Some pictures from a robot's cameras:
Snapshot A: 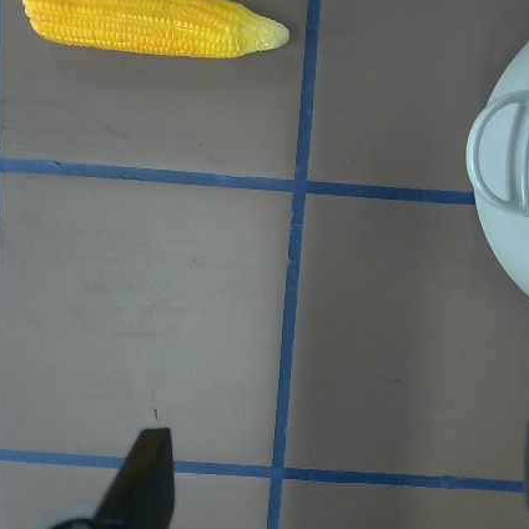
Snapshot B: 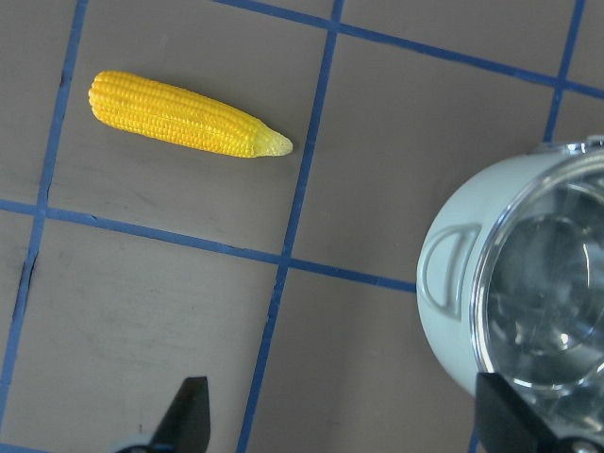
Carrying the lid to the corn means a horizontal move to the left in the frame.
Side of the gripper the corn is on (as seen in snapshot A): left
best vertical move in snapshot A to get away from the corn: down
